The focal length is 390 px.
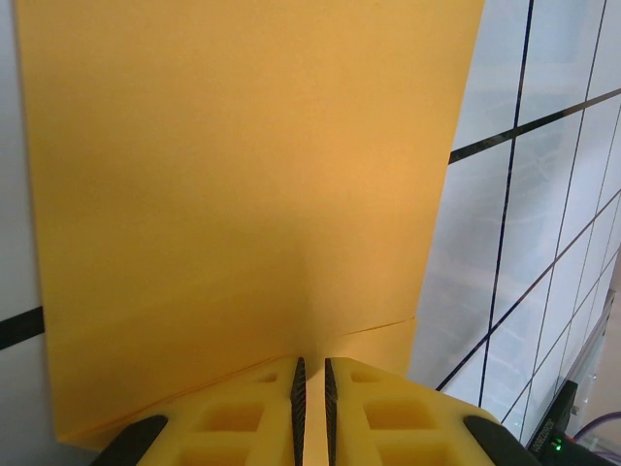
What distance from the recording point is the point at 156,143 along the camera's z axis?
0.060 meters

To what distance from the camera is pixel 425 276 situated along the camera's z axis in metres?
0.131

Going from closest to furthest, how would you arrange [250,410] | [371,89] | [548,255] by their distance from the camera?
[250,410] < [371,89] < [548,255]

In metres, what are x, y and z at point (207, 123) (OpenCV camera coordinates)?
(-0.017, -0.019, 0.065)

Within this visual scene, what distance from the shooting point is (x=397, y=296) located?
0.122 meters

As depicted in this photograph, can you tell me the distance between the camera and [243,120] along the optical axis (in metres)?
0.070

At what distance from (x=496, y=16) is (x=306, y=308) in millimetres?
110

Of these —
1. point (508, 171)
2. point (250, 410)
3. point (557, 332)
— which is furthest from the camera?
point (557, 332)

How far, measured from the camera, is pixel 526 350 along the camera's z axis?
0.259 m

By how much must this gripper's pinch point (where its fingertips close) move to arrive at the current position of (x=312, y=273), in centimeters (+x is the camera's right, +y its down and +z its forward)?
(0.0, -2.5, 0.0)

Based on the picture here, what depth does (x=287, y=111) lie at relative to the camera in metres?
0.076

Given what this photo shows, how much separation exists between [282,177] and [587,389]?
2.465 feet

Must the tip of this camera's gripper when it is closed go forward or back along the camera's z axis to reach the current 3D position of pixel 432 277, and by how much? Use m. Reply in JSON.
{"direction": "forward", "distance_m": 0.041}

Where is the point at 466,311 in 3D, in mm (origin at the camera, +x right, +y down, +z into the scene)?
(68, 33, 164)

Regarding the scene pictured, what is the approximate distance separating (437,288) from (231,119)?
0.102 meters

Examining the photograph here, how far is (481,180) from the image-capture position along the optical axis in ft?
0.469

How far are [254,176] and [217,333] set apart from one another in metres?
0.033

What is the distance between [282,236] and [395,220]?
41mm

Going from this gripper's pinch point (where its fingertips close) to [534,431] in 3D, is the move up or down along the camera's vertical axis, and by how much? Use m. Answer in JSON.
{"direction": "down", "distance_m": 0.154}

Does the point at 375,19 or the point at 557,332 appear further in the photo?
the point at 557,332

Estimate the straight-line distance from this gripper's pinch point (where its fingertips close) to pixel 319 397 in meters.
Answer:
0.019

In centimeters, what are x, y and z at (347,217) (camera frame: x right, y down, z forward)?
(1.0, -0.4, 9.7)

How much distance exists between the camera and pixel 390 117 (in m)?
0.099

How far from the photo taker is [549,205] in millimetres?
214

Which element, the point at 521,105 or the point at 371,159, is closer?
the point at 371,159

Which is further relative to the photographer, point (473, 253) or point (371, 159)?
point (473, 253)

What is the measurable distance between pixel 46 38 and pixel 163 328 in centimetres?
4.7
